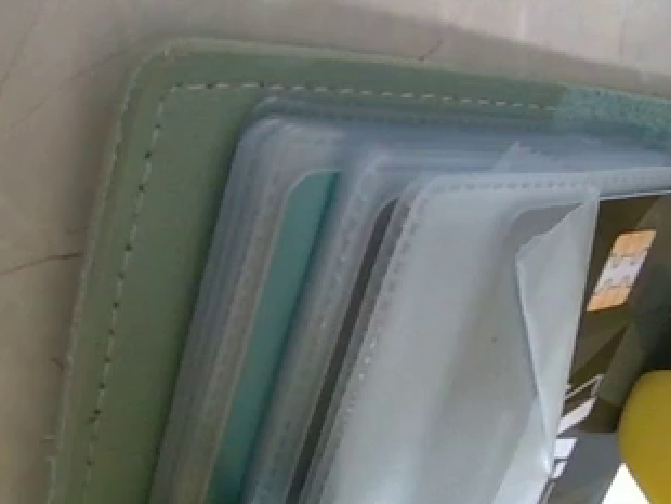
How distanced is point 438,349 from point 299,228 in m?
0.025

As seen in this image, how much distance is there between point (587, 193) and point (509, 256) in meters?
0.012

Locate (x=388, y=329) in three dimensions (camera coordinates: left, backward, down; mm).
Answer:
(-5, -89, 8)

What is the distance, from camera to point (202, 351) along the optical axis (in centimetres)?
8.3

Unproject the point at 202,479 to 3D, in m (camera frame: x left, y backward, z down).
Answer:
(0.014, -0.088, 0.024)

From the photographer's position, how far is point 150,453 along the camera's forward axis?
89 mm

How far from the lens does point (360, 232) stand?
81mm

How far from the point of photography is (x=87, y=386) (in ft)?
0.271

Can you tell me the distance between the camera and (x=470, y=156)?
89 millimetres

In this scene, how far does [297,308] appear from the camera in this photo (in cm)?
8.3

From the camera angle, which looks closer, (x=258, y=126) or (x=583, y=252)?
(x=258, y=126)

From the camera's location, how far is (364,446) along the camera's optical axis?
0.313 ft

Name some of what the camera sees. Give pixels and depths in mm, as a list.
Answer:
- teal credit card [271, 325]: 83 mm

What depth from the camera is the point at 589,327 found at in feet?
0.368

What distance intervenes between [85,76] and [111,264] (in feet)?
0.058

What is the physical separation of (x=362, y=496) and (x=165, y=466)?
24 mm

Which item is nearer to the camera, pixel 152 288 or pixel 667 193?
pixel 152 288

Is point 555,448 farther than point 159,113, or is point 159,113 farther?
point 555,448
